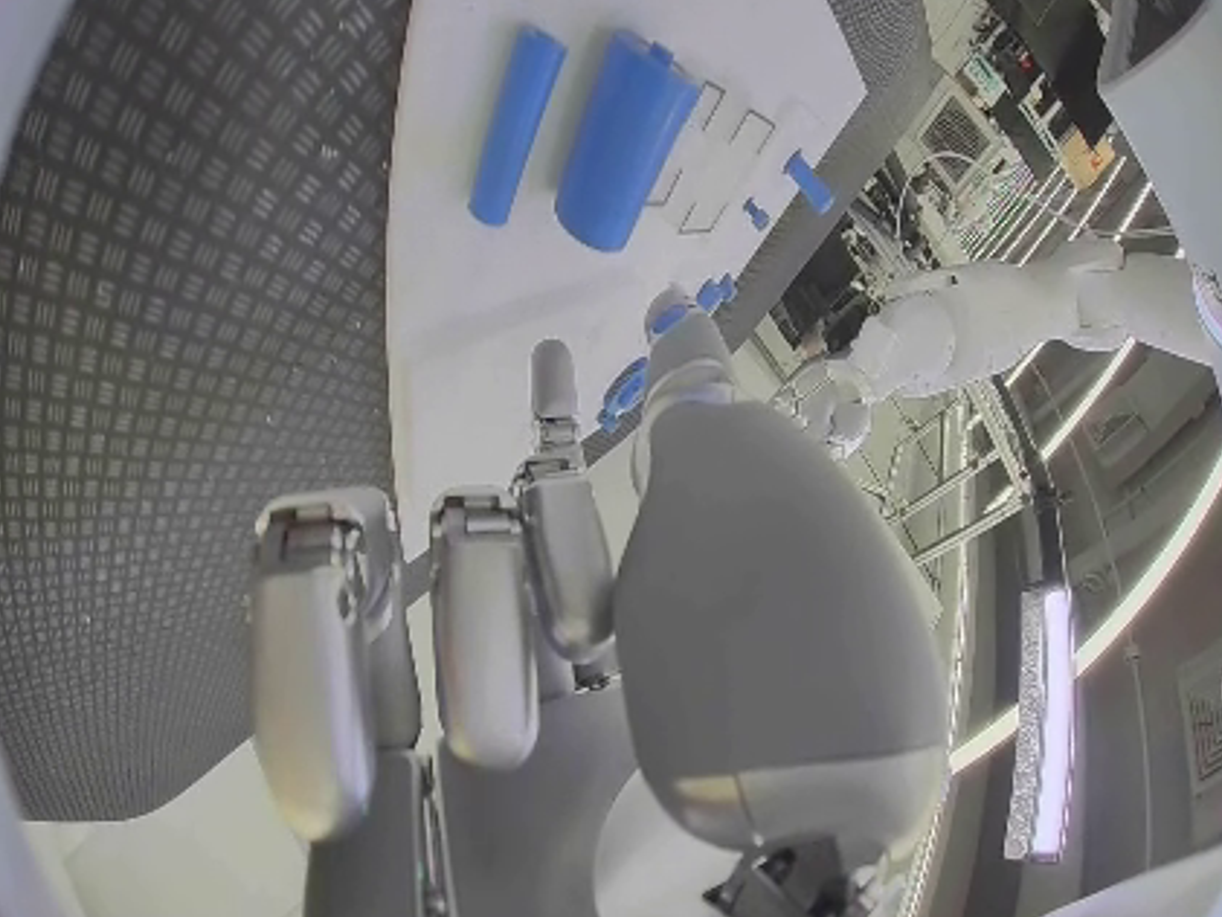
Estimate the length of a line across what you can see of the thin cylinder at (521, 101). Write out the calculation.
Real size ≈ 5.1 cm
Edges: (481, 223), (544, 33)
Size in pixels = sqrt((544 - 481)^2 + (223 - 33)^2) = 200 px
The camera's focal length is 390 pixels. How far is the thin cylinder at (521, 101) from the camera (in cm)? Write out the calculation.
Distance = focal length * real size / size in pixels = 390 * 5.1 / 200 = 9.9 cm
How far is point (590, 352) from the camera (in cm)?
29.3
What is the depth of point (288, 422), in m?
0.12
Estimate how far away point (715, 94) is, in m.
0.16
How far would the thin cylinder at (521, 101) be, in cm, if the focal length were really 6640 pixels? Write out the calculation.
Distance = focal length * real size / size in pixels = 6640 * 5.1 / 200 = 169.3 cm
